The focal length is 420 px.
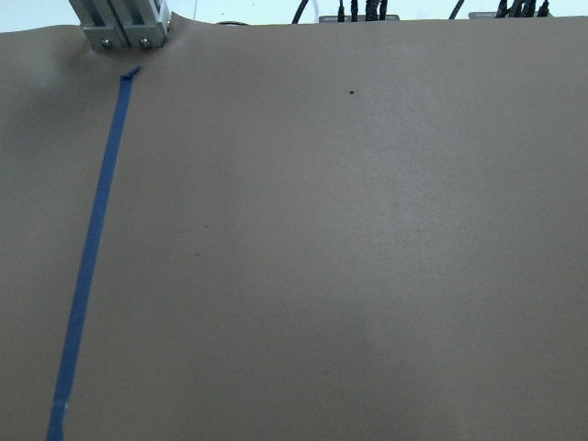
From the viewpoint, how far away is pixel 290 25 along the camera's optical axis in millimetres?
379

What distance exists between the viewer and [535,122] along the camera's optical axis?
32.6 cm

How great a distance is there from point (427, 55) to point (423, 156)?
102mm

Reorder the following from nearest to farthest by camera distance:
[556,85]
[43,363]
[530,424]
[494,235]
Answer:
[530,424] < [43,363] < [494,235] < [556,85]

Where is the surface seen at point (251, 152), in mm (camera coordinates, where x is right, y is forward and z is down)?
(-33, 324, -51)

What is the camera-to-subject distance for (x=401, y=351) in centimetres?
25.8

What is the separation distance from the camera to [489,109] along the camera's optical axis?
0.33m

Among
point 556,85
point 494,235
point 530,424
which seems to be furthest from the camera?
point 556,85

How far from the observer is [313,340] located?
26.3 cm

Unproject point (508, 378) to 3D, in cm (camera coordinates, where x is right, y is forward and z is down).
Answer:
(12.6, 25.0, 9.4)

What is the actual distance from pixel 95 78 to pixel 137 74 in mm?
36

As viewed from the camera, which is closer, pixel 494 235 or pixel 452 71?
pixel 494 235

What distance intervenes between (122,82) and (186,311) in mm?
207

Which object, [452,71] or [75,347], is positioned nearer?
[75,347]

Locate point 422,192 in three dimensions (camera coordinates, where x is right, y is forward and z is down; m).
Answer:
(0.091, 0.304, -0.019)

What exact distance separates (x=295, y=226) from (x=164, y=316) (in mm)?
104

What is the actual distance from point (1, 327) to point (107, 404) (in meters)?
0.09

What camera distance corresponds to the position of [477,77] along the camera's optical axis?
34.7 cm

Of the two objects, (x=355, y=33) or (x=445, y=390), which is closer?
(x=445, y=390)

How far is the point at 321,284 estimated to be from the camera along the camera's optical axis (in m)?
0.28

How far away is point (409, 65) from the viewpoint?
0.35m

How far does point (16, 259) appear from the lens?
29.1cm

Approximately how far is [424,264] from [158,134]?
222mm
